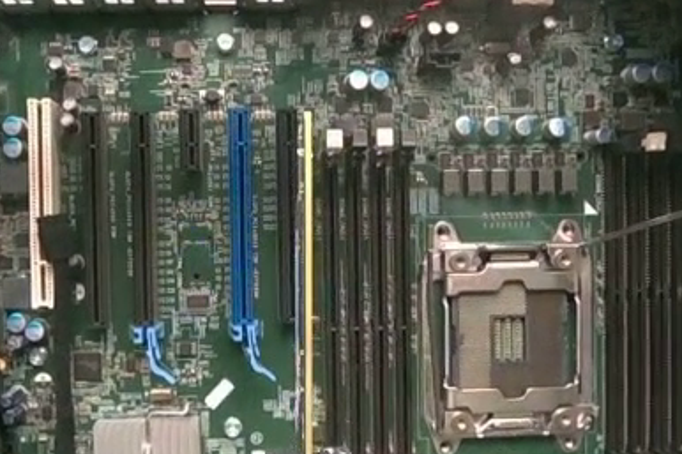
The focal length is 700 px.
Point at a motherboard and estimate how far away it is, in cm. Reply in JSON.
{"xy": [325, 221], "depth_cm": 29.8}
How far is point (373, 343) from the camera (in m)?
0.300
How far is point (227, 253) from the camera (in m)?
0.300
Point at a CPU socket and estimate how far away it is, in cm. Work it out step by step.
Pixel: (506, 306)
Edges: (506, 244), (511, 435)
Size in pixels = √((511 − 506)² + (435 − 244)²) = 191 px
Physical size ≈ 8.3 cm
Depth = focal length × physical size ÷ size in pixels = 700 × 8.3 ÷ 191 = 30.4 cm
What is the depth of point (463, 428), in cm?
30.0
